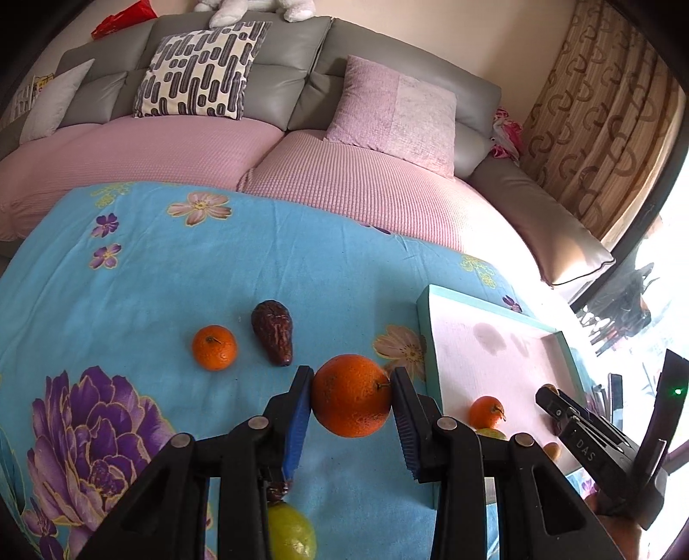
Does `assert z(the dark wrinkled fruit seen at column 271, row 322) >= z(the yellow-green round fruit seen at column 293, row 527)` pass, with z the distance along the camera's optical axis?
=> Yes
If the dark wrinkled fruit seen at column 271, row 322 and the yellow-green round fruit seen at column 293, row 527 swapped places, would the dark wrinkled fruit seen at column 271, row 322 look smaller to the camera afterward?
=> No
